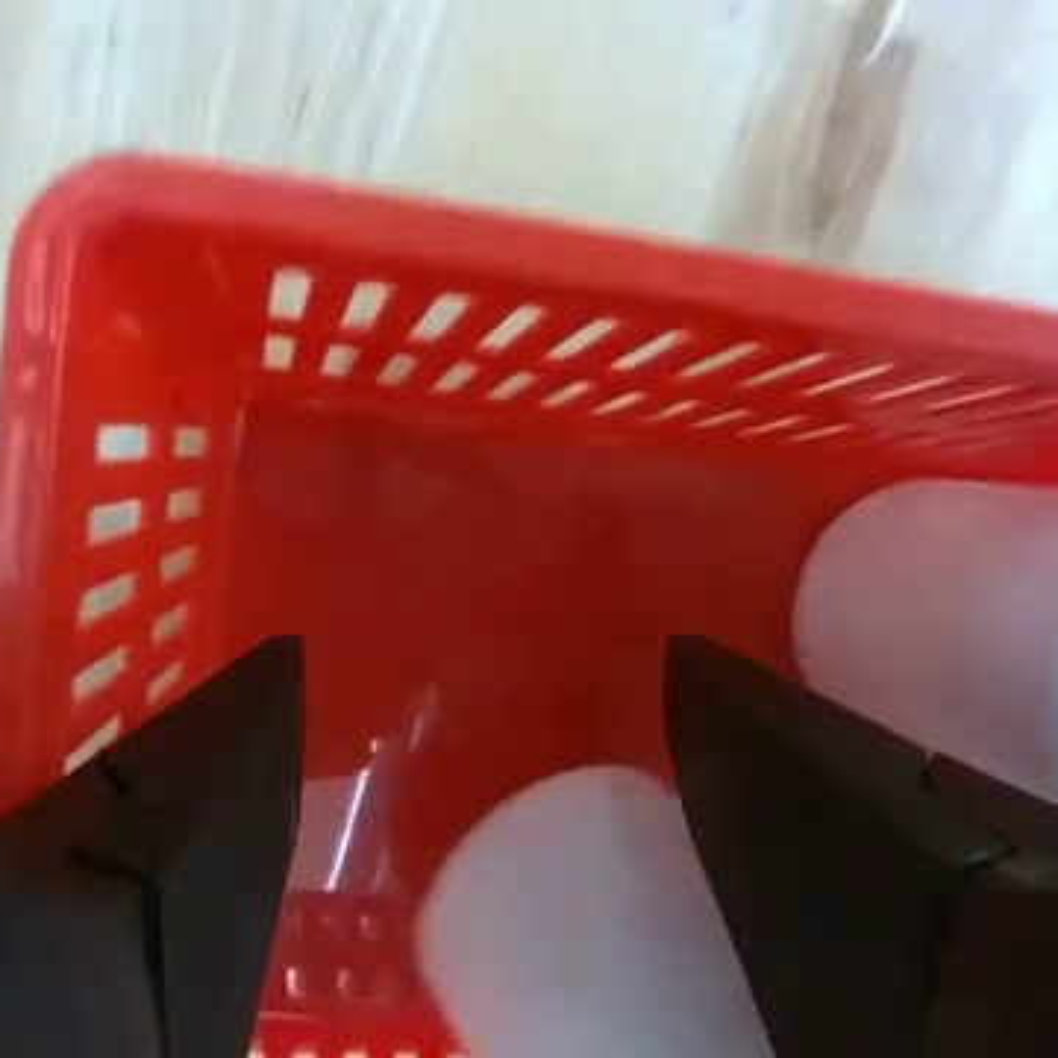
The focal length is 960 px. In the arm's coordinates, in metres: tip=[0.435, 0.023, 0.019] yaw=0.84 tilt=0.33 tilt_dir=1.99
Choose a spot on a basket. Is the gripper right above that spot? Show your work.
Basket: pixel (471, 442)
Spot straight below the gripper: (478, 656)
Offset right in the picture ≈ -0.001 m
Offset up in the picture ≈ 0.028 m
Picture right, in the arm's axes = (cos(yaw), sin(yaw)) = (cos(0.84), sin(0.84)) = (0.667, 0.745)
Picture up, in the arm's axes = (-sin(yaw), cos(yaw)) = (-0.745, 0.667)
Move = offset right * picture right + offset up * picture up = -0.001 * (0.667, 0.745) + 0.028 * (-0.745, 0.667) = (-0.022, 0.018) m
Goal = tip + move = (0.435, 0.023) + (-0.022, 0.018) = (0.413, 0.041) m
Length of the move = sqrt((-0.022)^2 + 0.018^2) = 0.028 m
Lined up (within 0.02 m)? 0.028 >= 0.02, so no
